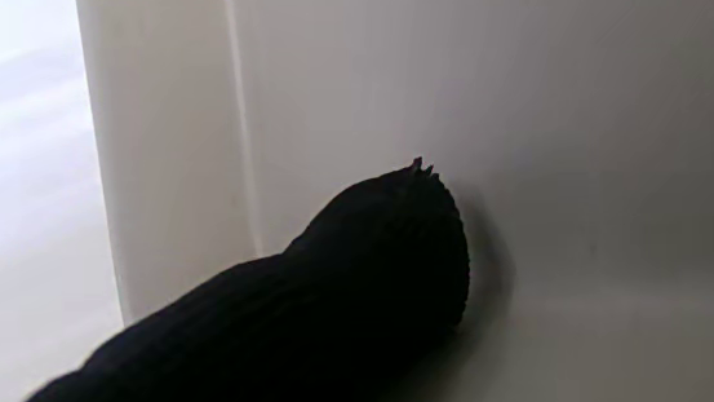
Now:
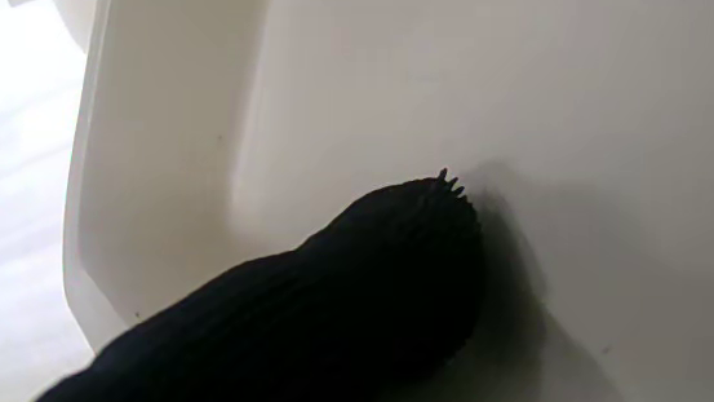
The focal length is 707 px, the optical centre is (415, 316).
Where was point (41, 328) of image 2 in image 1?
out of view
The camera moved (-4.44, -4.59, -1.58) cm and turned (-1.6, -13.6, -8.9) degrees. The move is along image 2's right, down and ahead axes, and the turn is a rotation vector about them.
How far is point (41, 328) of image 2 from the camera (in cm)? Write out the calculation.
In image 1: out of view, so can't triangulate
Estimated depth ≈ 40.8 cm
